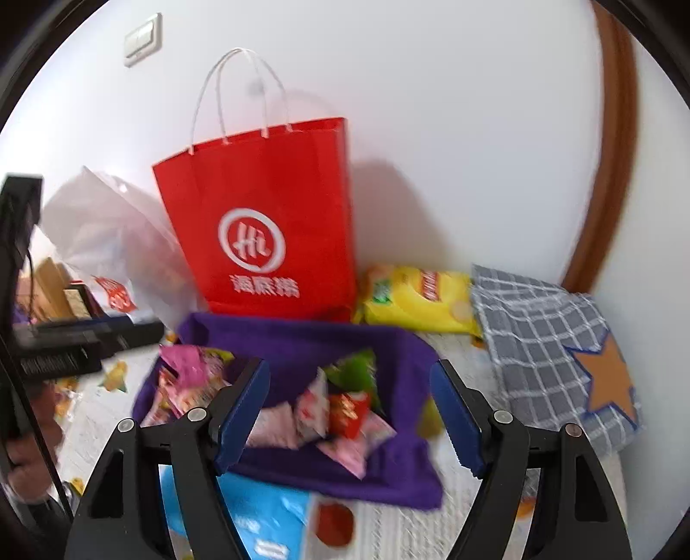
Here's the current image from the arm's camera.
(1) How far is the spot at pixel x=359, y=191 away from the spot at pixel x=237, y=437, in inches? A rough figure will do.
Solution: Around 14 inches.
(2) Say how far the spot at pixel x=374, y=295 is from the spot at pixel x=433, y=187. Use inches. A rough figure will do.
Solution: Close to 7 inches.
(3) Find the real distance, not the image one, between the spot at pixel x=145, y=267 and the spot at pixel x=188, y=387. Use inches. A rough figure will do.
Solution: 8 inches
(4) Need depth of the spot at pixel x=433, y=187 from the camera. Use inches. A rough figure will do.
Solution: Maybe 14 inches.
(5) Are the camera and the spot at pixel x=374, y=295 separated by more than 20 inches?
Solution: Nope.
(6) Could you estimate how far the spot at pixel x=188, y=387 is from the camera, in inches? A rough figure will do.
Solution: Roughly 9 inches from the viewpoint.
